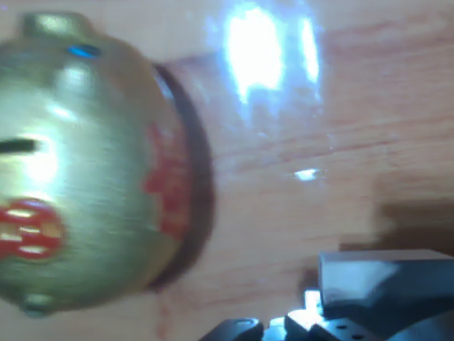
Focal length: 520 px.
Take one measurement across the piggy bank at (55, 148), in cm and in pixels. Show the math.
Real span ≈ 15.7 cm
Edge pixels: (33, 13), (82, 307)
Apparent span = √((82 − 33)² + (307 − 13)²) = 298 px
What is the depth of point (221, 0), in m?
0.337
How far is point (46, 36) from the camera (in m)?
0.268
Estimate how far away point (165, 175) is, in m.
0.272
